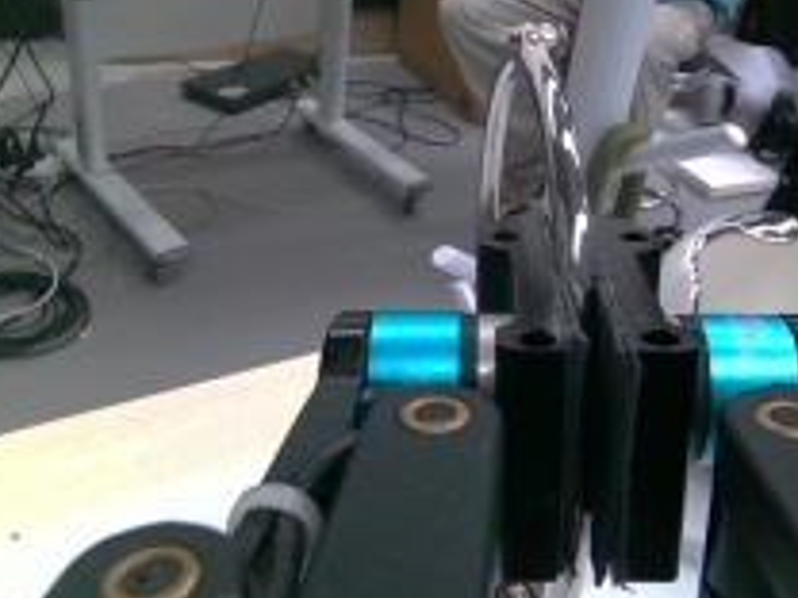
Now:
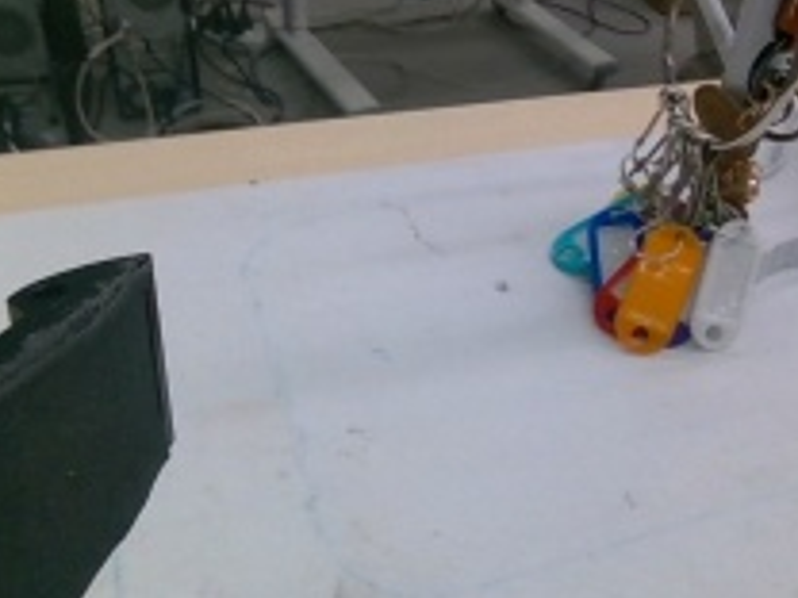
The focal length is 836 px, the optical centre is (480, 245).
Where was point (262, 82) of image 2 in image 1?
[57, 221]
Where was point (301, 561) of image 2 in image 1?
out of view
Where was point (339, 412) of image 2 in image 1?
out of view
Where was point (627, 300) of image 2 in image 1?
out of view
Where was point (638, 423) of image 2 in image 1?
out of view
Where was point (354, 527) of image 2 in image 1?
out of view
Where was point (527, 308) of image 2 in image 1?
out of view
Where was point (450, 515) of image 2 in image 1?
out of view
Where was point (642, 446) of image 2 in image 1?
out of view
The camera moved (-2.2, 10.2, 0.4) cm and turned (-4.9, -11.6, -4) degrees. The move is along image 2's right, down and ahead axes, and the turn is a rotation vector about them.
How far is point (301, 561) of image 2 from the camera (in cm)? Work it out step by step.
Same point in image 1: out of view, so can't triangulate
Depth ≈ 22.6 cm
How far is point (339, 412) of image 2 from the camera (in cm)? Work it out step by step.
Same point in image 1: out of view, so can't triangulate
Depth ≈ 26.8 cm
